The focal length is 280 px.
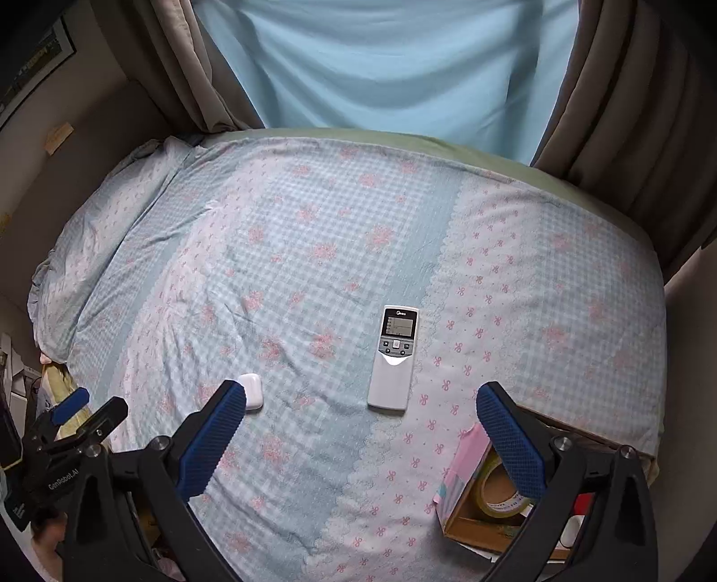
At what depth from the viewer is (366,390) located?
15.42 inches

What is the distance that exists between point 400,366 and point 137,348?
0.573 m

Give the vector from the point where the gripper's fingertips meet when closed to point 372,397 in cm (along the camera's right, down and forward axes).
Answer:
(1.8, 9.4, 24.4)

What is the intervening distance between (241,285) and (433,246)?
0.366m

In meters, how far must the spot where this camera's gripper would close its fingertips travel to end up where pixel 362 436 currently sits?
0.279

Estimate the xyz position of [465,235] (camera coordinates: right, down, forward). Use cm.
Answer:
(19.6, -12.9, 46.9)

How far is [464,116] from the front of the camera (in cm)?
67.8

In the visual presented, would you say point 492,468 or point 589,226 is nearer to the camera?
point 492,468

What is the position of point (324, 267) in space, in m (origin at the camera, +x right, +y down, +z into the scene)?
(-0.061, -0.066, 0.485)

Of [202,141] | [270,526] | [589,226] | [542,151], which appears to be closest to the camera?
[270,526]

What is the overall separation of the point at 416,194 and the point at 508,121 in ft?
1.620

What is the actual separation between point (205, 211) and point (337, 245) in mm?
407

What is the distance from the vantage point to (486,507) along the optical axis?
10.04 inches

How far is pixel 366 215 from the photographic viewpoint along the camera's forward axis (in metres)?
0.519

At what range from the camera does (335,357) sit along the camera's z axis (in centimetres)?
42.0

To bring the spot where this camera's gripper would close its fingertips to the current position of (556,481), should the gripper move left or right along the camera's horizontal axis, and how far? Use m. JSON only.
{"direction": "right", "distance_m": 0.053}

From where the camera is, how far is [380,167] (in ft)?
1.867

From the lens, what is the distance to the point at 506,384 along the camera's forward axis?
35.6 cm

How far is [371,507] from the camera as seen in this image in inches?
12.41

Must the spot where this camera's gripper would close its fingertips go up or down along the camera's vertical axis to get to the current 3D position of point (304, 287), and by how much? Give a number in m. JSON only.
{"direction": "up", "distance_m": 0.068}

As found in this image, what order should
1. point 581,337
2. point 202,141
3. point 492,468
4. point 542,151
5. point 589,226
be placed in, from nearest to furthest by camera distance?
point 492,468
point 581,337
point 589,226
point 542,151
point 202,141

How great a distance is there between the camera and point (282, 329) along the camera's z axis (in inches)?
17.70

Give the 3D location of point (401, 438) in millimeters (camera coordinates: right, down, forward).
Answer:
(60, 189, 355)

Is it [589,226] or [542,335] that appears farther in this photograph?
[589,226]

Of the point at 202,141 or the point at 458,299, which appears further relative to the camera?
the point at 202,141

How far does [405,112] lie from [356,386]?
85.7 centimetres

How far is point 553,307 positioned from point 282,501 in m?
0.537
